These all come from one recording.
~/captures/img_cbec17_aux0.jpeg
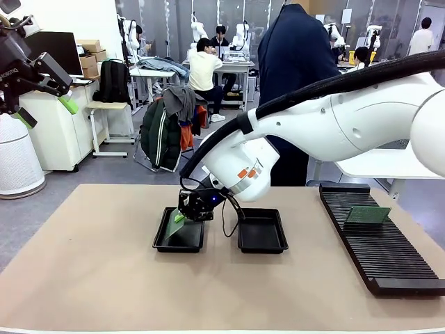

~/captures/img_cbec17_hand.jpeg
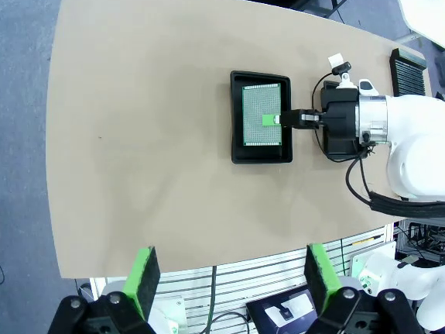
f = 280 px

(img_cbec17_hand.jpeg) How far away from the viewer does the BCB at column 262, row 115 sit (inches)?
20.9 inches
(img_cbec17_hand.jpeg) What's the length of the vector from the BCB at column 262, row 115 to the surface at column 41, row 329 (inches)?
66.1 inches
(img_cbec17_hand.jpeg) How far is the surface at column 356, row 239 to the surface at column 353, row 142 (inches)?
15.0 inches
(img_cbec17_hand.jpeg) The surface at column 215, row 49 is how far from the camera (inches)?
22.0 inches
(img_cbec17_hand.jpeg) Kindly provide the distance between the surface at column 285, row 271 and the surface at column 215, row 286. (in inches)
9.4 inches
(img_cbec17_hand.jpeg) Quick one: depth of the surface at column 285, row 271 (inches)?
30.7 inches
